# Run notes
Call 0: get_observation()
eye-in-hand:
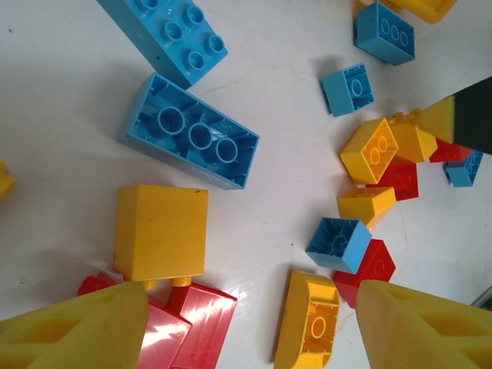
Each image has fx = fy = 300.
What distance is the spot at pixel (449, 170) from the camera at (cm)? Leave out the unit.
35.8

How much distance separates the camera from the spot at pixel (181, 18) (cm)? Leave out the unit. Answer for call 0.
14.6

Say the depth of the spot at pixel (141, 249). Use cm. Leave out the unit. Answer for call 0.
11.9

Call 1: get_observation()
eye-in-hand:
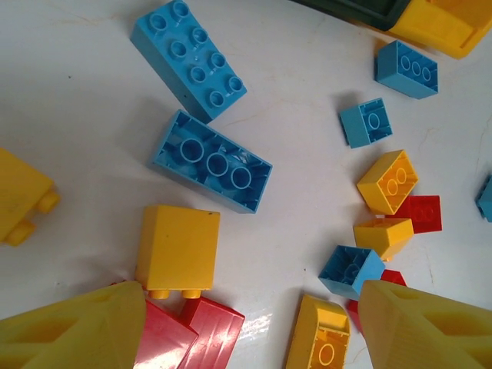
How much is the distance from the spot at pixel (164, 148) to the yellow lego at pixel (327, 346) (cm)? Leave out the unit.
16.0

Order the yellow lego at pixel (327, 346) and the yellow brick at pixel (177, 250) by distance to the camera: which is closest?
yellow brick

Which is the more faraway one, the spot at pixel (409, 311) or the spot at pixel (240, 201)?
spot at pixel (240, 201)

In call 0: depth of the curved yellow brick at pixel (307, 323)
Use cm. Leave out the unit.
18.9

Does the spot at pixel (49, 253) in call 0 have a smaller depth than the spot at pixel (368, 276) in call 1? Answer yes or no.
Yes

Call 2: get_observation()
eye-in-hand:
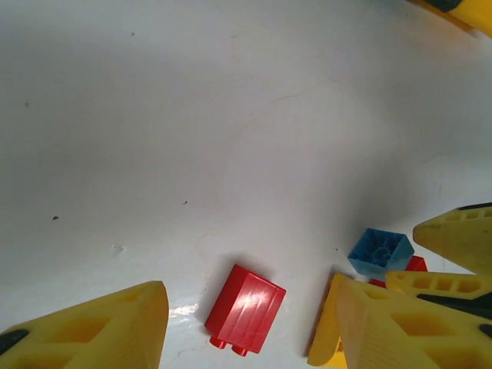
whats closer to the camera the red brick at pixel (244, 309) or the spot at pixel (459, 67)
red brick at pixel (244, 309)

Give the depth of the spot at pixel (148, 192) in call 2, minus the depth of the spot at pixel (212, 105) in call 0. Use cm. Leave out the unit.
-2.7

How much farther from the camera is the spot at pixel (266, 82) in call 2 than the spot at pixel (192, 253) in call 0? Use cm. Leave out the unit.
5.4

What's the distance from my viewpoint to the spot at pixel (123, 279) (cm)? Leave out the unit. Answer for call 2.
14.4

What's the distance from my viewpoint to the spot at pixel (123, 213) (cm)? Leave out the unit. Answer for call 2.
14.4

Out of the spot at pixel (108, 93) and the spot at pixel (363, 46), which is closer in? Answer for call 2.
spot at pixel (108, 93)

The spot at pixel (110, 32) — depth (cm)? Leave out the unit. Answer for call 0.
14.5

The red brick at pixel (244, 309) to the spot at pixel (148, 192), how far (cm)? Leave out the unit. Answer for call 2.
8.1

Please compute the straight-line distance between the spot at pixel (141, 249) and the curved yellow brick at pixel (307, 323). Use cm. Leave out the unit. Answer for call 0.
12.3

